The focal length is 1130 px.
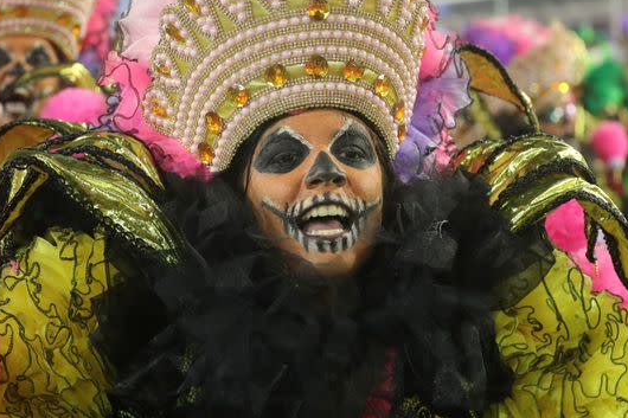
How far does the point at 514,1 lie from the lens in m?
12.7

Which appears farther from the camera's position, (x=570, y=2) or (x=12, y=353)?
(x=570, y=2)

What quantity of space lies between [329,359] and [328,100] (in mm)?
517

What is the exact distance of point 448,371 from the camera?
198 centimetres

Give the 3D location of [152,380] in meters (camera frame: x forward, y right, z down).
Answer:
(2.02, -0.29, 0.31)

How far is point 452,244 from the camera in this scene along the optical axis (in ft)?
6.78

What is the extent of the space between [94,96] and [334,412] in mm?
1464

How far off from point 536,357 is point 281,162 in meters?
0.60

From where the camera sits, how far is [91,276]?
2119 millimetres

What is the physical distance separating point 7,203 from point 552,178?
1.05 metres

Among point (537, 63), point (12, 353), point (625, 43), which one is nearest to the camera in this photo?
point (12, 353)

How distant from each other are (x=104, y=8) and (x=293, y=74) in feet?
7.70

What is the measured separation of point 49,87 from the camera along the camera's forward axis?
367 cm

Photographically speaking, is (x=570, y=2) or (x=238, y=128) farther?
(x=570, y=2)

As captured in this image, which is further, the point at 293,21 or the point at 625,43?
the point at 625,43

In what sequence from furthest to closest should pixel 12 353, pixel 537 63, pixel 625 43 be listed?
pixel 625 43, pixel 537 63, pixel 12 353

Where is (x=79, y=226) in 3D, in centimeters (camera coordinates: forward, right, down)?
(227, -47, 4)

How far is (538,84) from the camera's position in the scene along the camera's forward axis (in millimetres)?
5439

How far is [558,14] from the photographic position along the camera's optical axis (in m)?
12.2

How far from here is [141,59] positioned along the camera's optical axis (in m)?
2.33

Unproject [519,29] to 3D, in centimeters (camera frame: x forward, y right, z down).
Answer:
(585, 106, -93)

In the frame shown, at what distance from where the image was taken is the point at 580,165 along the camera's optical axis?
2.26 metres

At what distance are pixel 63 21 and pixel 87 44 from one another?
1.04 feet
